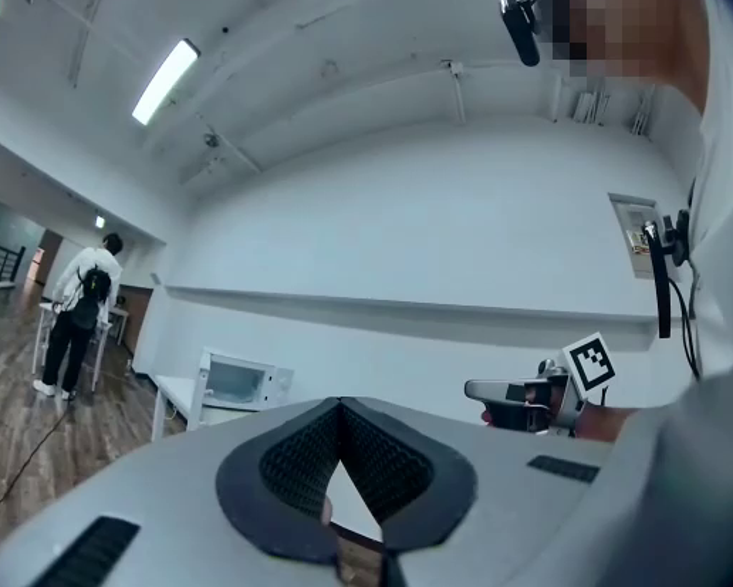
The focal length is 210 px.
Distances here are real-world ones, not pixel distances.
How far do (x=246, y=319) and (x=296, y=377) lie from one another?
743 mm

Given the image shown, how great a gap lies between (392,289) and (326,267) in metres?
0.47

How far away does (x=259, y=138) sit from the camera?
5.784 ft

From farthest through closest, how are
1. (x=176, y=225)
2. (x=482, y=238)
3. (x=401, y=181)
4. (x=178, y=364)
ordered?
(x=176, y=225), (x=178, y=364), (x=401, y=181), (x=482, y=238)

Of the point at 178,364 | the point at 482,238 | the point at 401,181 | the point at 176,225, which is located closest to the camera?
the point at 482,238

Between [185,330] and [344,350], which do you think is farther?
[185,330]

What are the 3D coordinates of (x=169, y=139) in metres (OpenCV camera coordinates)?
(-2.542, -2.085, 1.764)

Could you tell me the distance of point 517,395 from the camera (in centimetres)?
22.7

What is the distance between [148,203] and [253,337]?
277.0cm

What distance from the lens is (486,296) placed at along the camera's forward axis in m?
0.99

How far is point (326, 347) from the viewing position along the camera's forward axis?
133.3cm

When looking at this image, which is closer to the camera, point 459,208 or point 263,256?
point 459,208

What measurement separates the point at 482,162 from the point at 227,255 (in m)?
2.28

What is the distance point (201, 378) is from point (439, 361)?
3.466 ft

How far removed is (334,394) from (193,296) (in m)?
2.20

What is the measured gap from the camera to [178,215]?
2.48 metres

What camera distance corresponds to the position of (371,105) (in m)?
1.43

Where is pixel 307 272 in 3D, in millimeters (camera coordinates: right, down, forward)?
(-394, -145, 1395)

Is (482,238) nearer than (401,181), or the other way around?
(482,238)

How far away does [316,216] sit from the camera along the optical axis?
1550mm

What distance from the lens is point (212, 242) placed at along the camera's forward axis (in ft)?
6.77

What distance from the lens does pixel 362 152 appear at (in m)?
1.62

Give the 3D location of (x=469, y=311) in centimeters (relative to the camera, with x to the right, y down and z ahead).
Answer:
(54.5, 9.7, 109.5)
